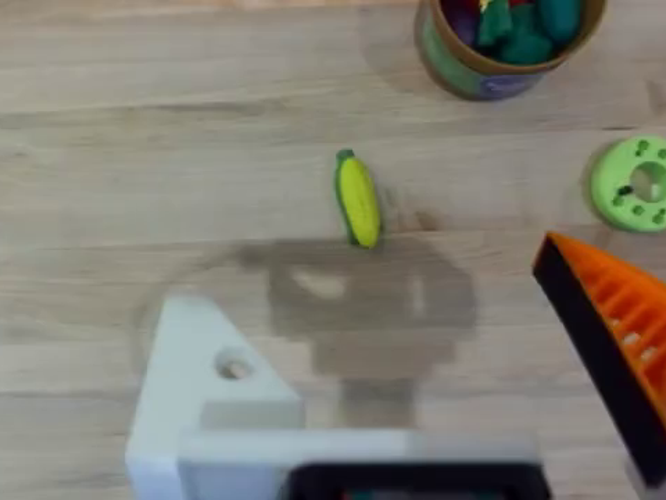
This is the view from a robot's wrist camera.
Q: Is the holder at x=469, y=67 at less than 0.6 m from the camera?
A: Yep.
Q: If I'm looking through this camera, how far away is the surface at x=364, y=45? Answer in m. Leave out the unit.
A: 0.544
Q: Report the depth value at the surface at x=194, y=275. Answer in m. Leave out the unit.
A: 0.496
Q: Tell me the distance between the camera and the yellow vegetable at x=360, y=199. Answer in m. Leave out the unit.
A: 0.478
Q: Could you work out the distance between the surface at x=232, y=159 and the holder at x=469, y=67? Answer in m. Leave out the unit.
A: 0.243
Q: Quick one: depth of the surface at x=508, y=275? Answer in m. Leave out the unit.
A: 0.501
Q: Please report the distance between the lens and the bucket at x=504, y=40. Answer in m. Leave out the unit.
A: 0.467
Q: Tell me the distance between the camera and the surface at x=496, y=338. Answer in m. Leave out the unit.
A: 0.489
